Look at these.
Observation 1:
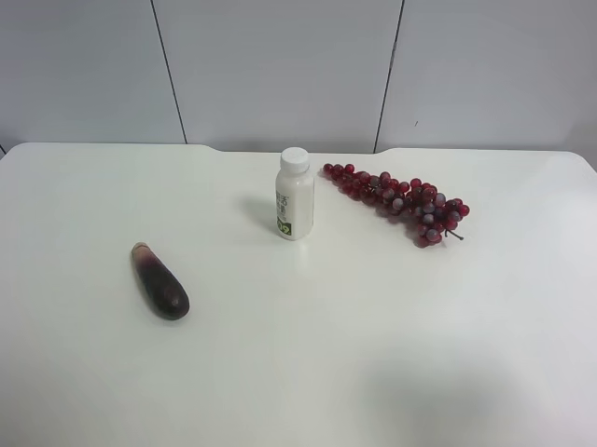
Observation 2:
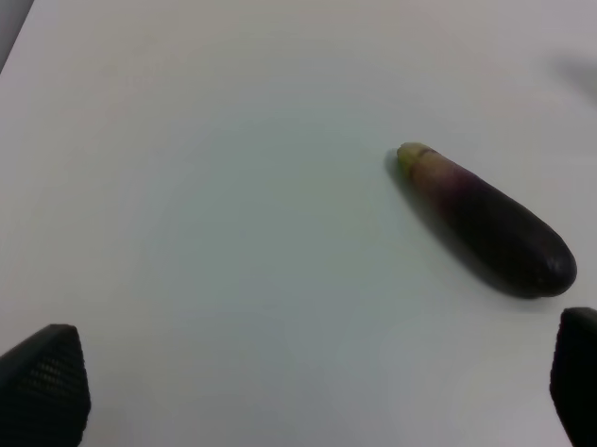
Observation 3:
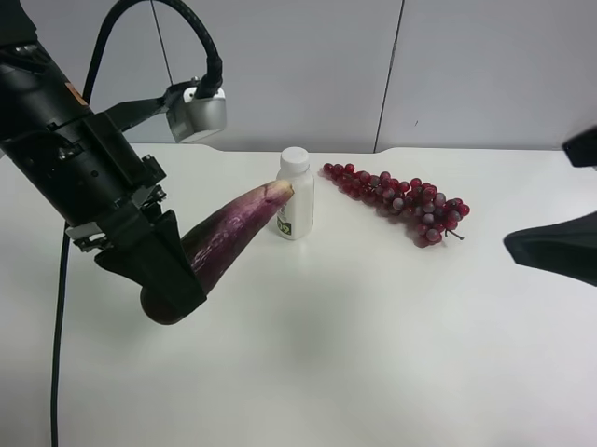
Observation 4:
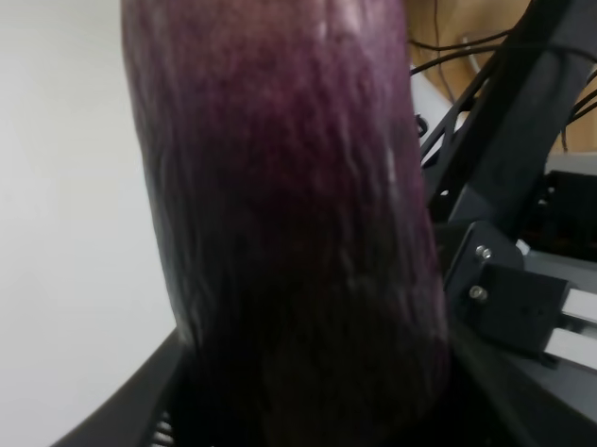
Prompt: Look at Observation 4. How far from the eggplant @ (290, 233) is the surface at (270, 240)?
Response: ~0.003 m.

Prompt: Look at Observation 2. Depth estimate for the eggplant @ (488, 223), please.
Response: ~0.391 m.

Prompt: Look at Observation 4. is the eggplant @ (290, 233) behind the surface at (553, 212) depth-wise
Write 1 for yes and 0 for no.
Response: 0

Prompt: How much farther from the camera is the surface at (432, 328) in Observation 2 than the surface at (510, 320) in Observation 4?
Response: 0.058 m.

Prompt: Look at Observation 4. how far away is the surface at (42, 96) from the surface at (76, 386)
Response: ~0.140 m.

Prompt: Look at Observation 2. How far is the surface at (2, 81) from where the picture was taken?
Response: ~0.484 m.

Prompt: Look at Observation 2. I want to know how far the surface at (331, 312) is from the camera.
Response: ~0.384 m.

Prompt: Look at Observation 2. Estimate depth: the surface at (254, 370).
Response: ~0.361 m.

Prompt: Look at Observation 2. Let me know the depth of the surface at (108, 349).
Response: ~0.365 m.

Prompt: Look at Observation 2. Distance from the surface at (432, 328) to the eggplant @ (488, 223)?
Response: ~0.082 m.

